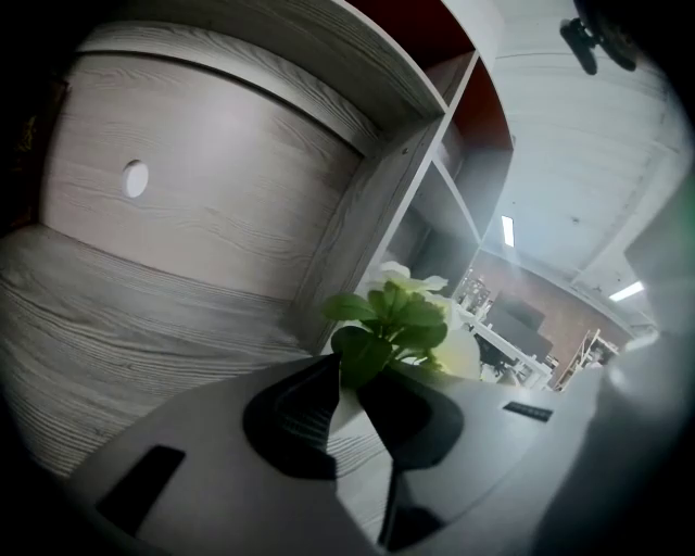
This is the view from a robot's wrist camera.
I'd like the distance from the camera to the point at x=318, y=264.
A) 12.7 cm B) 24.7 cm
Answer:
B) 24.7 cm
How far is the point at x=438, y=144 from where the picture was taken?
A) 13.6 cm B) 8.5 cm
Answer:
A) 13.6 cm
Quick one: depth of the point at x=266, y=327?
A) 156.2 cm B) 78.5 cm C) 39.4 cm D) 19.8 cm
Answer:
D) 19.8 cm
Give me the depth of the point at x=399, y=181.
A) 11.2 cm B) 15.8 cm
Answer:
B) 15.8 cm
